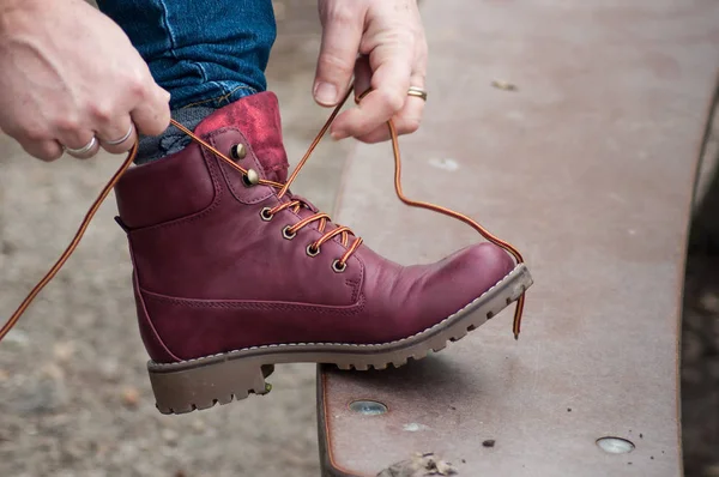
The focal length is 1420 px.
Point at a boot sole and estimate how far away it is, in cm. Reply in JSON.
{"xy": [360, 357], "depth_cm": 95.9}
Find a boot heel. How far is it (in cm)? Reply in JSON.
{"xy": [206, 382], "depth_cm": 98.9}
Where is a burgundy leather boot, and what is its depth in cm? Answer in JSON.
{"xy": [277, 272], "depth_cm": 97.3}
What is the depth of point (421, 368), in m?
0.977
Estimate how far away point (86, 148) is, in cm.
87.0
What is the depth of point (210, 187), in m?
0.961
